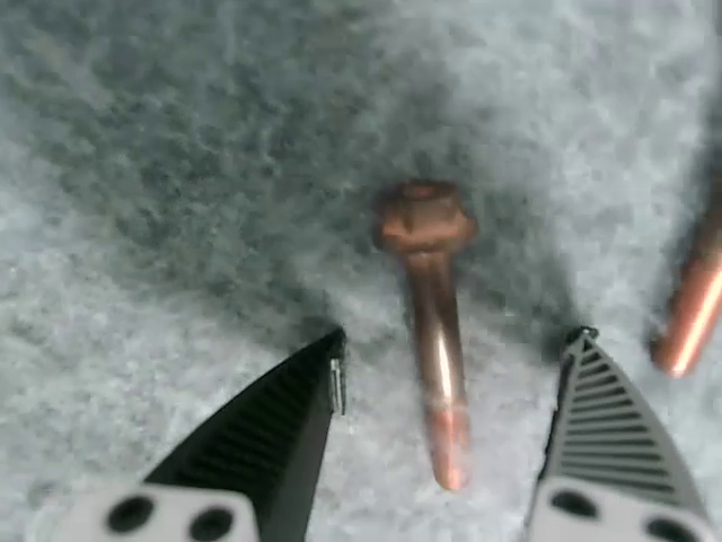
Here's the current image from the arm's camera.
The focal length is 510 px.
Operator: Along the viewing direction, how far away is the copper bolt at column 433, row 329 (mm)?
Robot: Estimated at 108 millimetres.
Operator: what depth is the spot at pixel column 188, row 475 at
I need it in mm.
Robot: Roughly 81 millimetres from the viewpoint.
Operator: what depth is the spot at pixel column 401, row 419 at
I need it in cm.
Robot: The depth is 11.8 centimetres.
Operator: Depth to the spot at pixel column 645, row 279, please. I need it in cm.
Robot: About 10.9 centimetres.
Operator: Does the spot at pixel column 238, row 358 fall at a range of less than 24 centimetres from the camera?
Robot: Yes
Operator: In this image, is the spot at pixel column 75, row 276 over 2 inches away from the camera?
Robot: Yes
